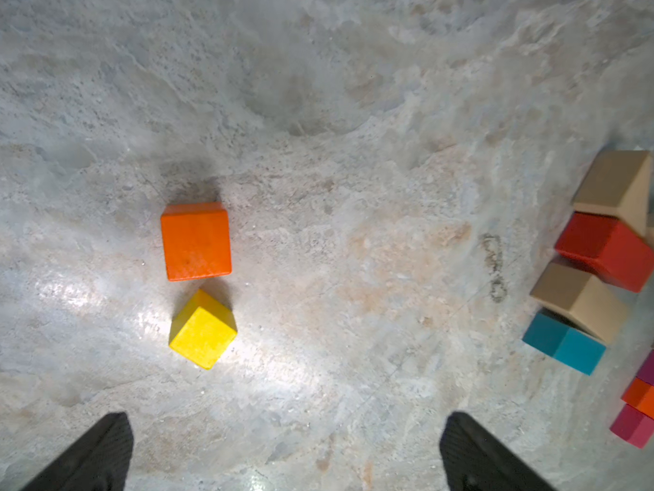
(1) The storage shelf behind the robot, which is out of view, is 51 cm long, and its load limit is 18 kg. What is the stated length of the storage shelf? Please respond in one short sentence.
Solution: The storage shelf is stated to be 51 cm long.
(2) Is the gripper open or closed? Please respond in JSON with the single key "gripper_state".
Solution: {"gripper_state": "open"}
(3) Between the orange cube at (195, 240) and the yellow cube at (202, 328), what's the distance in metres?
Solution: About 0.044 metres.
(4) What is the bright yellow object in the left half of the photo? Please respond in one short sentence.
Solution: It is a yellow cube.
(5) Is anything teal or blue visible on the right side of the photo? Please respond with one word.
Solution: Yes
